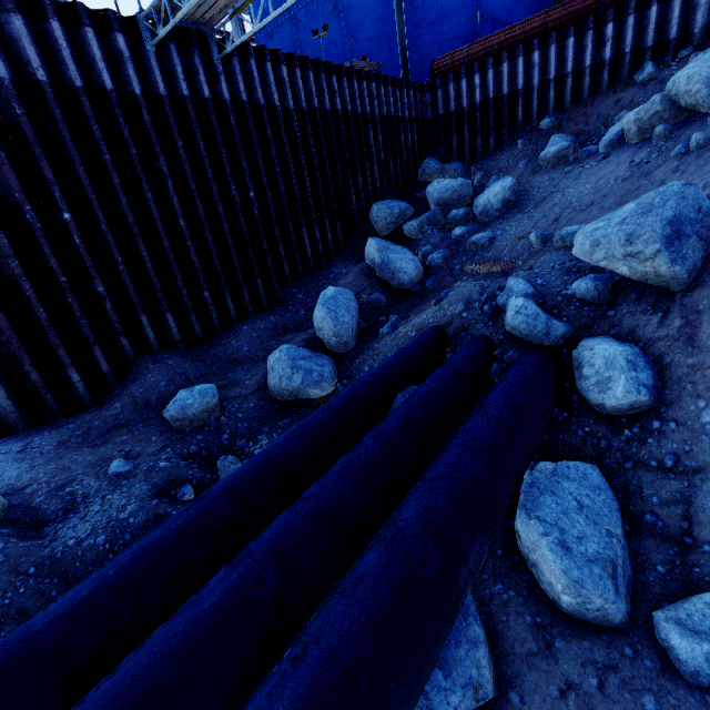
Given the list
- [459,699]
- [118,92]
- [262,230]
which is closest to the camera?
[459,699]

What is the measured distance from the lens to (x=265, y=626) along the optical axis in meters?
2.16

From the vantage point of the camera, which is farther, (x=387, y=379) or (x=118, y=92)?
(x=118, y=92)

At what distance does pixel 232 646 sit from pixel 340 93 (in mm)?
13249

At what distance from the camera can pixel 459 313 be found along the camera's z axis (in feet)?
19.0

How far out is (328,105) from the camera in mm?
10539

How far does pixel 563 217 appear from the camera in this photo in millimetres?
7480

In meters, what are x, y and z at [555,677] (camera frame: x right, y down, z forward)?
(1.40, 2.26, 2.49)

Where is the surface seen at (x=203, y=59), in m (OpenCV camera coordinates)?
(-3.34, -6.52, 7.82)

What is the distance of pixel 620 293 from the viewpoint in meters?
4.54

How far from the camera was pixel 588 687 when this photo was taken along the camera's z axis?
2.41 m

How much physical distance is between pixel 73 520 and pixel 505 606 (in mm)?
5006

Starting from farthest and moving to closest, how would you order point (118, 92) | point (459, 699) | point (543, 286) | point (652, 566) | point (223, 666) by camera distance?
1. point (118, 92)
2. point (543, 286)
3. point (652, 566)
4. point (459, 699)
5. point (223, 666)

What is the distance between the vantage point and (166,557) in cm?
262

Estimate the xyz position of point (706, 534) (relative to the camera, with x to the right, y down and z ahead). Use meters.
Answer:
(2.98, 1.52, 3.01)

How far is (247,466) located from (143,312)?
562cm

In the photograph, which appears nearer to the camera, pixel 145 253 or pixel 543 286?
pixel 543 286

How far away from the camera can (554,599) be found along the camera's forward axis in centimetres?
276

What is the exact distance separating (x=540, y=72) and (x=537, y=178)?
4849 mm

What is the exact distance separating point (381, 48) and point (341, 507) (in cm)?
2584

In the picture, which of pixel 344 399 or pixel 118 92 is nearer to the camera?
pixel 344 399

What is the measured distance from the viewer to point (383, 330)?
7.76 m

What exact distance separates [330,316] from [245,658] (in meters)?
5.67
